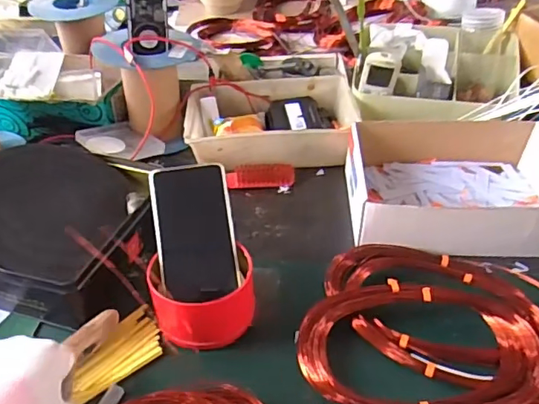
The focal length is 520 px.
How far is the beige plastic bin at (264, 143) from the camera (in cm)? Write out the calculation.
Edge pixels: (183, 127), (360, 119)
Physical span ≈ 26.8 cm
Span in pixels = sqrt((360 - 183)^2 + (127 - 119)^2) = 177 px
Distance = focal length * physical span / span in pixels = 520 * 26.8 / 177 = 78.7 cm
